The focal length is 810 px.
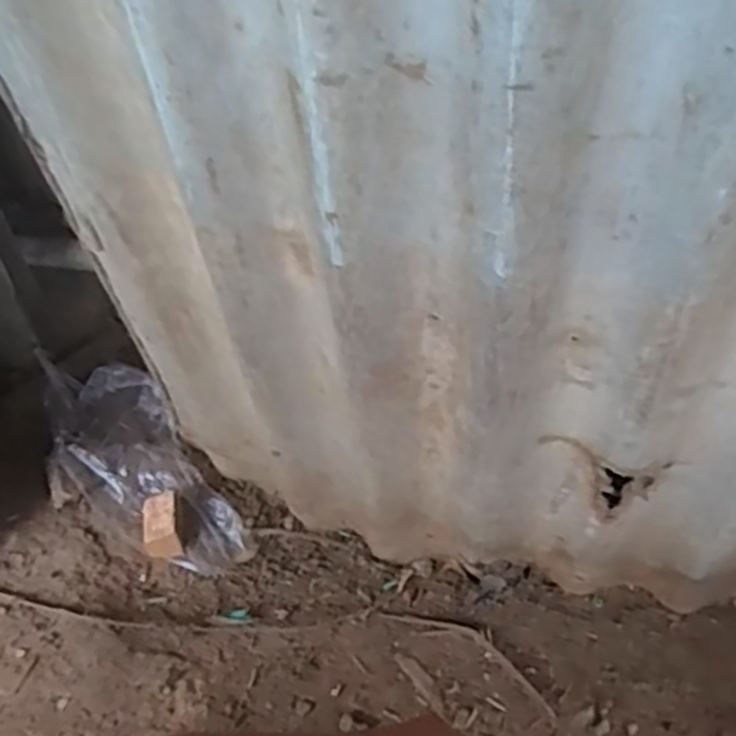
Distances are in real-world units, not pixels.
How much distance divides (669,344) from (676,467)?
0.143 metres

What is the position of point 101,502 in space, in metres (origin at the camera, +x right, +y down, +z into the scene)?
(-0.229, 0.116, 0.697)

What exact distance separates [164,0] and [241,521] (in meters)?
0.464

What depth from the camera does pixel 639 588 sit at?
64.0cm

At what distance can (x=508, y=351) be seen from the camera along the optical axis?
404 mm

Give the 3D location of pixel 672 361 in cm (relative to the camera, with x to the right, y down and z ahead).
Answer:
(14.4, -0.3, 38.3)

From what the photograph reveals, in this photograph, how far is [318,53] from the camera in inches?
11.79

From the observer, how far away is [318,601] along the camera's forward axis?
0.652m

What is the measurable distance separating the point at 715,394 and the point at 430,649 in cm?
31.4

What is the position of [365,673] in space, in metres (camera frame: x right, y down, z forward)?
(-0.002, 0.232, 0.614)

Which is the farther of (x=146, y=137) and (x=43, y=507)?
(x=43, y=507)

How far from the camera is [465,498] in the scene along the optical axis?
0.551 meters

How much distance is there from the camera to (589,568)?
0.602 meters

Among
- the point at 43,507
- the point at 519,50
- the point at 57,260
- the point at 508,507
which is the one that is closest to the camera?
the point at 519,50

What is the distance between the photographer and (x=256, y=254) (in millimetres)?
428

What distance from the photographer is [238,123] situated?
1.185 ft

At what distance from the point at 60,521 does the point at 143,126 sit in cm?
40.9

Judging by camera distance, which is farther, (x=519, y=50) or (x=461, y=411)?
(x=461, y=411)

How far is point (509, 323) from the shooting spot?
1.266 ft

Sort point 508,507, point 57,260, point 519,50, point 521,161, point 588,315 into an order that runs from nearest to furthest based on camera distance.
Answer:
1. point 519,50
2. point 521,161
3. point 588,315
4. point 508,507
5. point 57,260

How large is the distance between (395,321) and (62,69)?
200 millimetres

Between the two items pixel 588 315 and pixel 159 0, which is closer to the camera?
pixel 159 0
